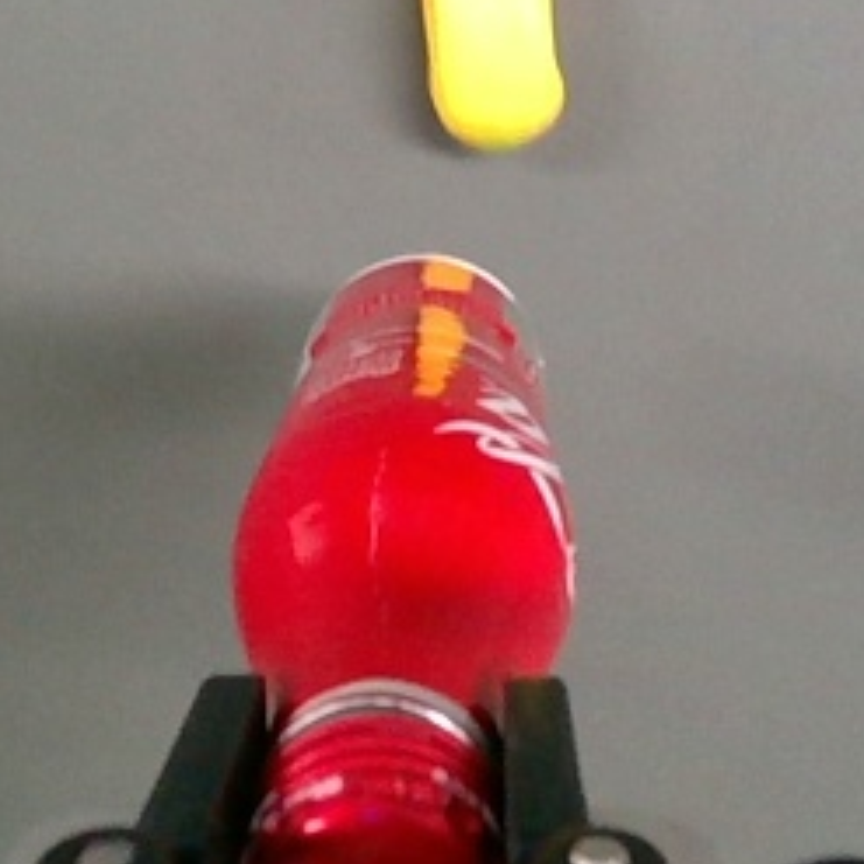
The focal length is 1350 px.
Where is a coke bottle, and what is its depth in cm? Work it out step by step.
Pixel: (407, 536)
Edge pixels: (246, 643), (557, 643)
Span in pixels = 557 − 246 = 311 px
Physical span ≈ 3.8 cm
Distance = focal length × physical span / span in pixels = 1350 × 3.8 / 311 = 16.5 cm
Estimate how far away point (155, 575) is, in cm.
49.3
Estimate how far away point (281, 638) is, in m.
0.157
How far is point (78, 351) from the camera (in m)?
0.470
